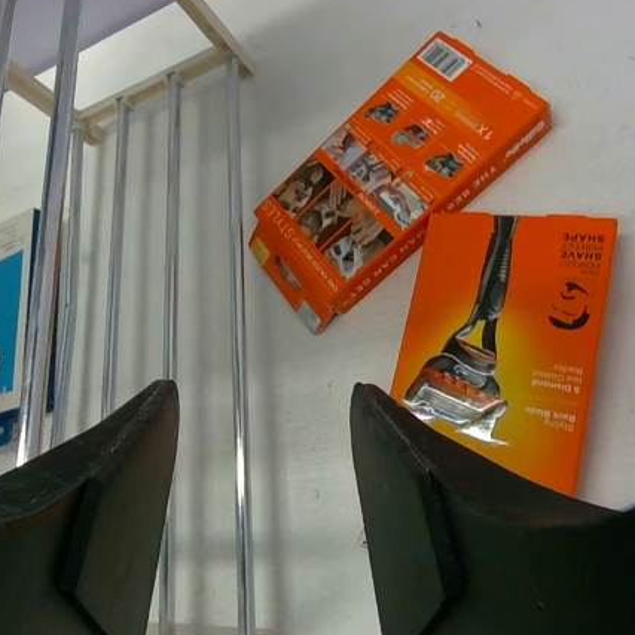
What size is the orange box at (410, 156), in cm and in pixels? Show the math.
Physical span ≈ 19.3 cm
Opposite edges: (274, 282), (502, 73)
Span in the image = √((502 − 274)² + (282 − 73)²) = 309 px
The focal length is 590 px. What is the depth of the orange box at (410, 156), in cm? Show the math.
Depth = focal length × physical span / span in the image = 590 × 19.3 / 309 = 36.9 cm
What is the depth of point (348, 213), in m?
0.37
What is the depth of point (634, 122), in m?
0.33
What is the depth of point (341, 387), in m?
0.37
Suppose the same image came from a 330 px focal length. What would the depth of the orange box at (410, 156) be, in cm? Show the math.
Depth = focal length × physical span / span in the image = 330 × 19.3 / 309 = 20.6 cm
